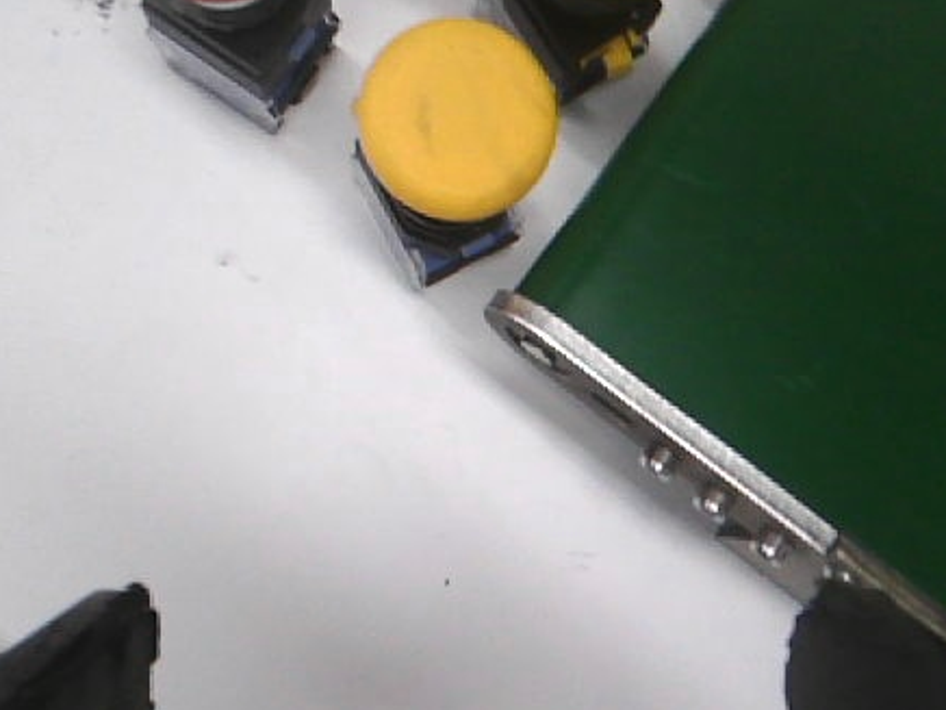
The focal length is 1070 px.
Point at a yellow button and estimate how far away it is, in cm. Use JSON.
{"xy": [458, 98], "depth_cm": 20.2}
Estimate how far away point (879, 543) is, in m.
0.211
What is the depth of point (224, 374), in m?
0.268
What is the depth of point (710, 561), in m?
0.280
